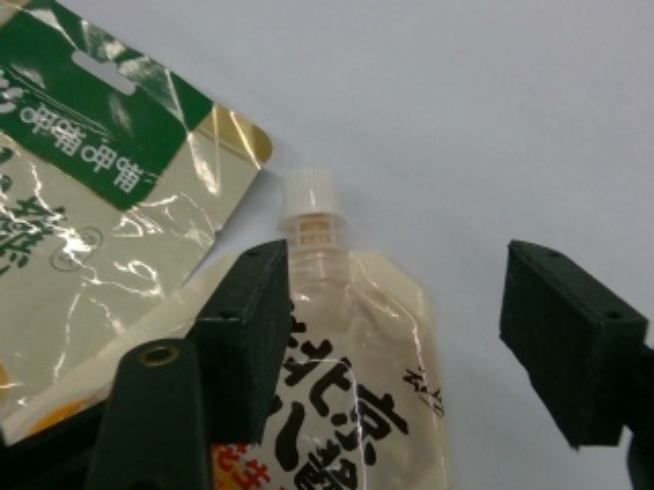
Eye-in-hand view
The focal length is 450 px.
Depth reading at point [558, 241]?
~16.1cm

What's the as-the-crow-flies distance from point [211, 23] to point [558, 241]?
~18.3cm

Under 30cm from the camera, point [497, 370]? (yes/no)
yes

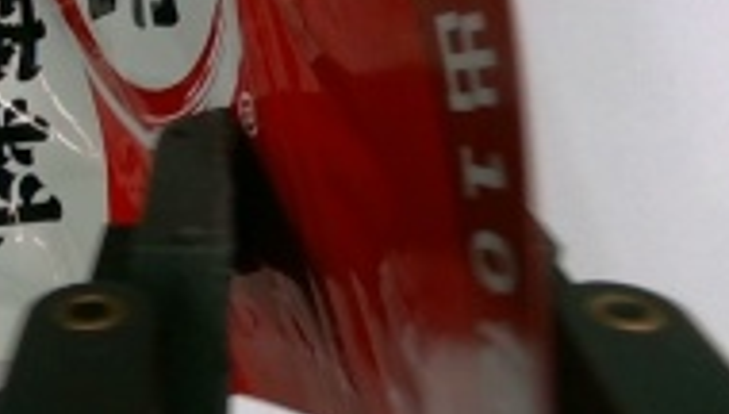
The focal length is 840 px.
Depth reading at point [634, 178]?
~28.2cm

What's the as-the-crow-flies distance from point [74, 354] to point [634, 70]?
~25.9cm

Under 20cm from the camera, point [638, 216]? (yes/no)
no

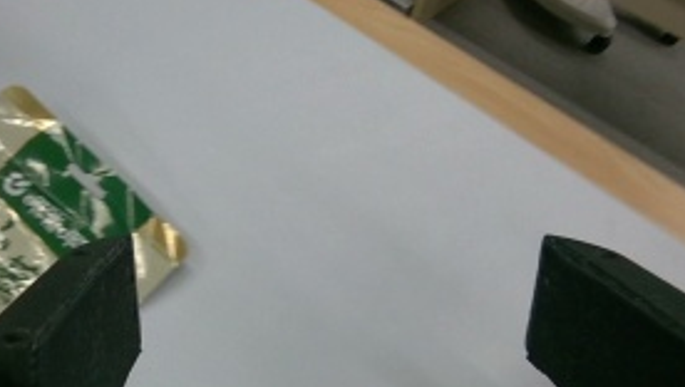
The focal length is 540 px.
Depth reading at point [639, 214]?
~39.0cm

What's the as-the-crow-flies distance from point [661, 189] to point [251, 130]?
~32.5cm

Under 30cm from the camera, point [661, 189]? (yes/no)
no

